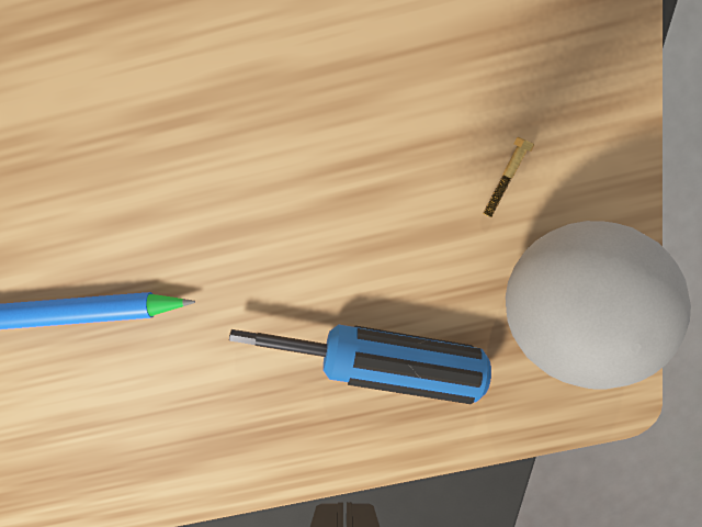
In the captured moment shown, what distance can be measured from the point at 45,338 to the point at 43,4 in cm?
12.4

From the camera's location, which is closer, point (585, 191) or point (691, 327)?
point (585, 191)

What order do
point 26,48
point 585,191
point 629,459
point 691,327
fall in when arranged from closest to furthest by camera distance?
point 26,48 → point 585,191 → point 691,327 → point 629,459

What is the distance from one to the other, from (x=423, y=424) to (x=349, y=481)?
0.152ft

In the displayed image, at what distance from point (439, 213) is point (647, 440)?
58.63 inches

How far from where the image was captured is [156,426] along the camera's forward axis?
0.227 m

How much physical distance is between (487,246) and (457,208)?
20 mm

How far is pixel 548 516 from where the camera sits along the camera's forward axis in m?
1.472

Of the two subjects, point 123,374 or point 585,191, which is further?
point 123,374

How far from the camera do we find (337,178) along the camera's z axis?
0.615ft

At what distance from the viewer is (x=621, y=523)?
1.489 m

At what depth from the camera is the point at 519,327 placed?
6.76 inches

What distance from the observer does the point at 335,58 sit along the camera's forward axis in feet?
0.565

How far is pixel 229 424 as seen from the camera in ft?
0.747

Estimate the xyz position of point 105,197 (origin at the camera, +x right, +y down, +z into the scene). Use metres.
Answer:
(-0.089, -0.024, 0.188)

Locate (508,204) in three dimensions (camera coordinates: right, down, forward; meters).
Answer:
(0.059, -0.022, 0.193)

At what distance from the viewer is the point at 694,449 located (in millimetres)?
1392
